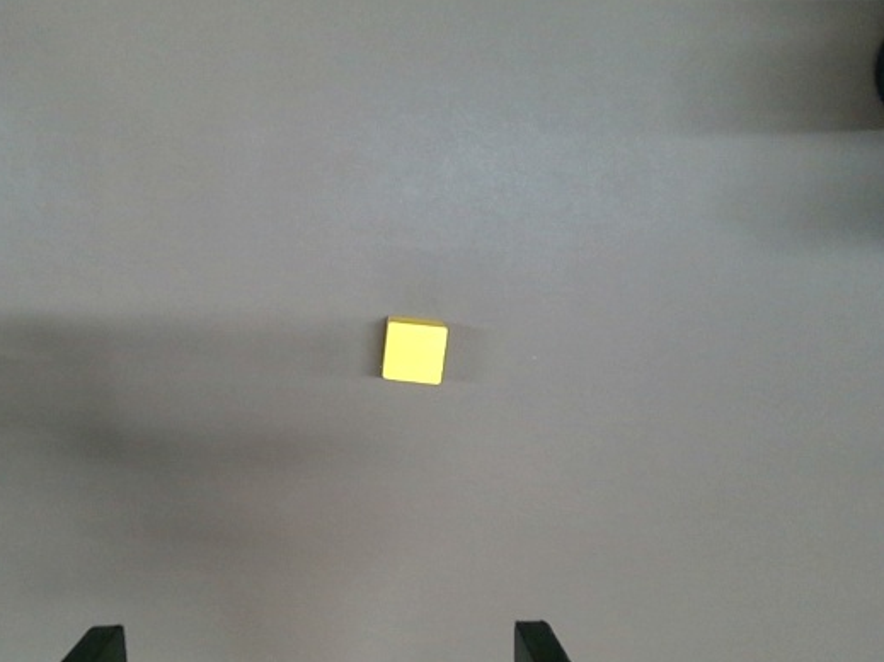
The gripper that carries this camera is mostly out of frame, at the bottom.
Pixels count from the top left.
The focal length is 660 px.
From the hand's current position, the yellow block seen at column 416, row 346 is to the right.
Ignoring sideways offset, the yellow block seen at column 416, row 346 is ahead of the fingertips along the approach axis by 39.4cm.
